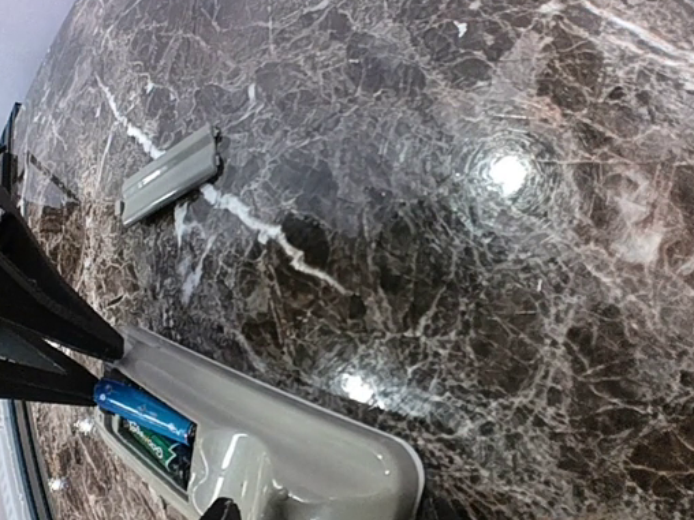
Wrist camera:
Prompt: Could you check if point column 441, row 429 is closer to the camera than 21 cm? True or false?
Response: true

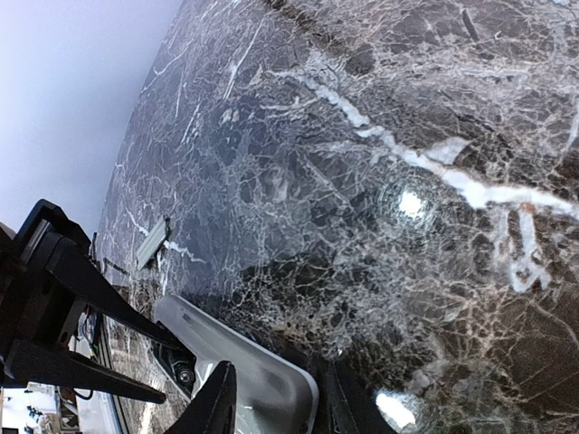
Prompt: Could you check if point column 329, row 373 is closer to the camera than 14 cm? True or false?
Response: true

